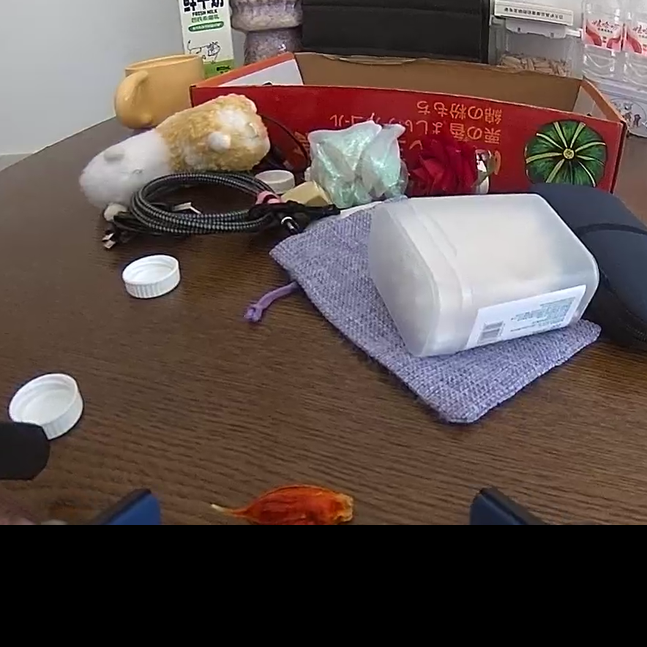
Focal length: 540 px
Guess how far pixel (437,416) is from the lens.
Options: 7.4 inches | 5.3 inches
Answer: 7.4 inches
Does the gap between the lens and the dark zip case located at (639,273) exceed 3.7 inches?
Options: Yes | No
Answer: Yes
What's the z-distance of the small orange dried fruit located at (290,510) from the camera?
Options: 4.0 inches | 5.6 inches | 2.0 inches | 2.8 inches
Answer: 5.6 inches
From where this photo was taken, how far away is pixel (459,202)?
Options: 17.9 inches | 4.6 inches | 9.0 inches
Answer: 9.0 inches
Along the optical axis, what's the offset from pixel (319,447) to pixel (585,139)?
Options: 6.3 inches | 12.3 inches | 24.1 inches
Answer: 6.3 inches
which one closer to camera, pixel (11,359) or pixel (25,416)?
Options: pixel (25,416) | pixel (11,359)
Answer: pixel (25,416)
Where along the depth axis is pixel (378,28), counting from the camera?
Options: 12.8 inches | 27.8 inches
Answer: 27.8 inches
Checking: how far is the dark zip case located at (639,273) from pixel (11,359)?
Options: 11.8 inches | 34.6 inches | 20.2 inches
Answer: 11.8 inches
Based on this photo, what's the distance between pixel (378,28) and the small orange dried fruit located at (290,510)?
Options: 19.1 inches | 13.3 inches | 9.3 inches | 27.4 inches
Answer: 27.4 inches
